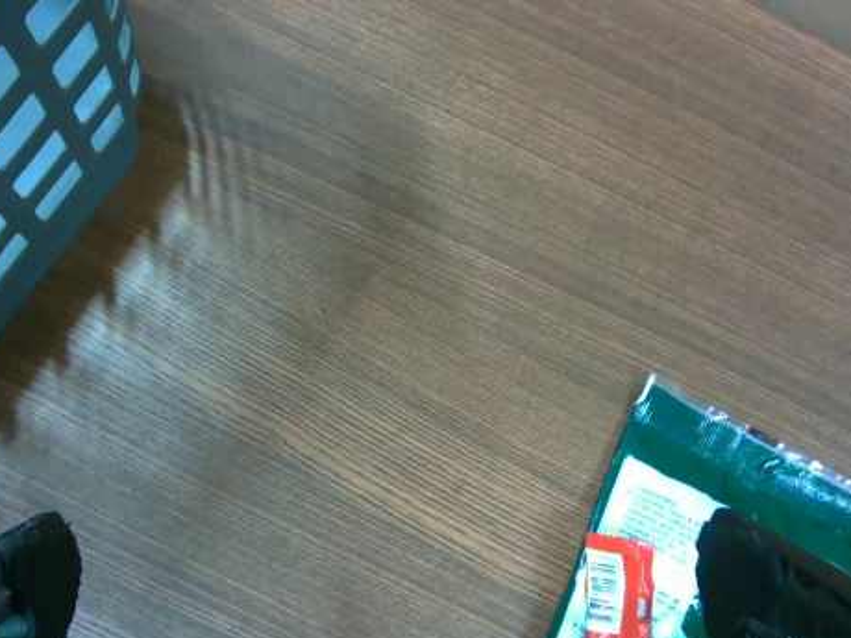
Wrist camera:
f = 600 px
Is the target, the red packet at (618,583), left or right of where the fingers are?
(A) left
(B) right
(B) right

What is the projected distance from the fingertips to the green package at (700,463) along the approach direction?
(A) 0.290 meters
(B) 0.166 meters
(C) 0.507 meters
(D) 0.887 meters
(B) 0.166 meters

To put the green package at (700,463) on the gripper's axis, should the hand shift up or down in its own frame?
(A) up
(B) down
(B) down

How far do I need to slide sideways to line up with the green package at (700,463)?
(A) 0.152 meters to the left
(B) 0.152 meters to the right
(B) 0.152 meters to the right

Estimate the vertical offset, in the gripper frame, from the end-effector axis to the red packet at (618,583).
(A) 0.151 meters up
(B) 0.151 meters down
(B) 0.151 meters down

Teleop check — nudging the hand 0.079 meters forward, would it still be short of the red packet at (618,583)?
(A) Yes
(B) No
(A) Yes

